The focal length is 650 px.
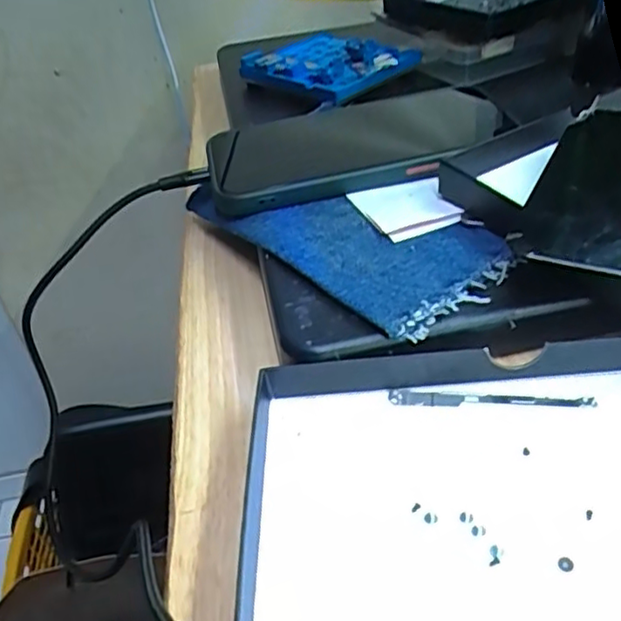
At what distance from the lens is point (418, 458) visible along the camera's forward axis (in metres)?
0.20

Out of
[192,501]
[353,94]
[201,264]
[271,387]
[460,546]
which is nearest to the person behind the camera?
[460,546]

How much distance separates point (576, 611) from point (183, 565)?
4.21 inches

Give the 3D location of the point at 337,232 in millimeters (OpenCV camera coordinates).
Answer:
(11, -32, 267)

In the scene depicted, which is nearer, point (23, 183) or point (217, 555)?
point (217, 555)

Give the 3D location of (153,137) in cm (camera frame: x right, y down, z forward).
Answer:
(-17.6, -19.5, 73.0)

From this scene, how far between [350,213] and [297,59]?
0.16 meters

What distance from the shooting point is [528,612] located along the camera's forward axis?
0.16 m

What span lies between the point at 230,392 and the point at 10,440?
945mm

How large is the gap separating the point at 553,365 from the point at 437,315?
0.04 metres

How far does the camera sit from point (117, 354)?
0.85 metres

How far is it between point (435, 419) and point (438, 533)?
0.04m

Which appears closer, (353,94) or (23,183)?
(353,94)

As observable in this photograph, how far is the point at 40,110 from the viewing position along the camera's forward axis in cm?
62.3

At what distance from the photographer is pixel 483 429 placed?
0.21 m

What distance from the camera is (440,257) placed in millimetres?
249

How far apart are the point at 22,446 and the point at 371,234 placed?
0.96 m

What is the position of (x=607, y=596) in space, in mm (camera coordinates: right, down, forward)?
(76, 73, 164)

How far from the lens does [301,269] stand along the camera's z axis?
0.25 metres

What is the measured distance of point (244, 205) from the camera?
0.29 m

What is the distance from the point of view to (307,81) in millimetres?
377

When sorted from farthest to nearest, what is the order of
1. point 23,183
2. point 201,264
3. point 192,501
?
point 23,183
point 201,264
point 192,501

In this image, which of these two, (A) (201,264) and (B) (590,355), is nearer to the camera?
(B) (590,355)
